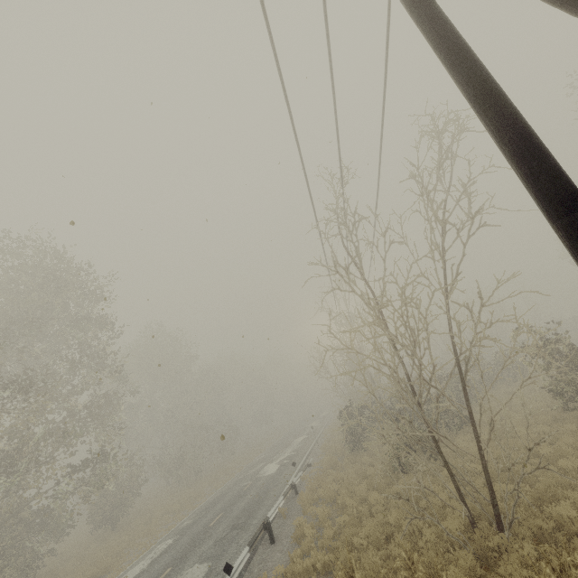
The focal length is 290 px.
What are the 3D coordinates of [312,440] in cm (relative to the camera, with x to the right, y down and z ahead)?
(240, 1578, 3016)

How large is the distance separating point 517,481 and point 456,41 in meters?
8.46

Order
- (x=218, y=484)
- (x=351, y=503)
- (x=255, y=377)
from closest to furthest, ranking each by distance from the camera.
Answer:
(x=351, y=503)
(x=218, y=484)
(x=255, y=377)

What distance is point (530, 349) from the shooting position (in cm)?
1363

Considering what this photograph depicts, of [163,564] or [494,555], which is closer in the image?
[494,555]

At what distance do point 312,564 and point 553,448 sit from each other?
8.87 meters

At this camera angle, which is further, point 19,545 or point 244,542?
point 19,545

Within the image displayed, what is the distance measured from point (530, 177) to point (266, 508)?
17914 millimetres

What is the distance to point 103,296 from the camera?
18.8 m

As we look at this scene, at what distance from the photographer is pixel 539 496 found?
7.75 metres

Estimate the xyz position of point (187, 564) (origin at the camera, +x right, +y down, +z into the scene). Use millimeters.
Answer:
(-4068, 11046, 11570)

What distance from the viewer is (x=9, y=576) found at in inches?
560

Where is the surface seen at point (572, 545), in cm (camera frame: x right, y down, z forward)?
(596, 539, 608)

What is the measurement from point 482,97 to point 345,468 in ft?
63.9

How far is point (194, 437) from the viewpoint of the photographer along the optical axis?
31109 millimetres

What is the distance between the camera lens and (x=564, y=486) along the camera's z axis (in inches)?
325

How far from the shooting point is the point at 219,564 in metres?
10.8

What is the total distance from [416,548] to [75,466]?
1665cm

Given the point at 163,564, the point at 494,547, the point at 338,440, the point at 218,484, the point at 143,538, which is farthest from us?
the point at 218,484

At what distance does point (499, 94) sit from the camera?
2516 mm

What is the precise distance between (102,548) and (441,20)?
26.6m

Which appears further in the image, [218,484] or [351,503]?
[218,484]

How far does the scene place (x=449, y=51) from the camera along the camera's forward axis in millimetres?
2801
